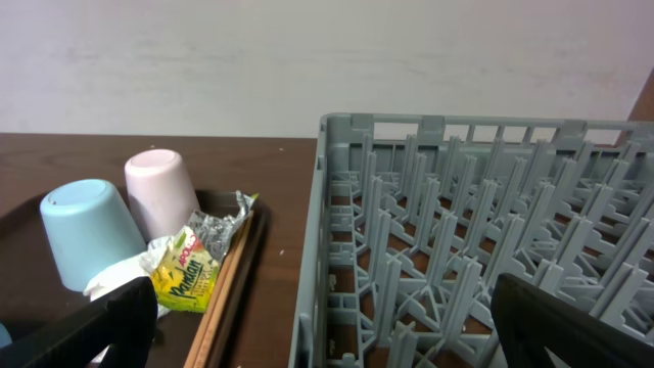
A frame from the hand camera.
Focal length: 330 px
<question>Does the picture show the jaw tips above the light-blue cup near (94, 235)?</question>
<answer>no</answer>
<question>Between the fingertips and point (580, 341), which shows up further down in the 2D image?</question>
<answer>point (580, 341)</answer>
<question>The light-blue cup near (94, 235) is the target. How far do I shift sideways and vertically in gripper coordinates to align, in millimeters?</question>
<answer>left: 197 millimeters / down: 86 millimeters</answer>
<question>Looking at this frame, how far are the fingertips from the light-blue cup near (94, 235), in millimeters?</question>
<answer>approximately 270 millimeters</answer>
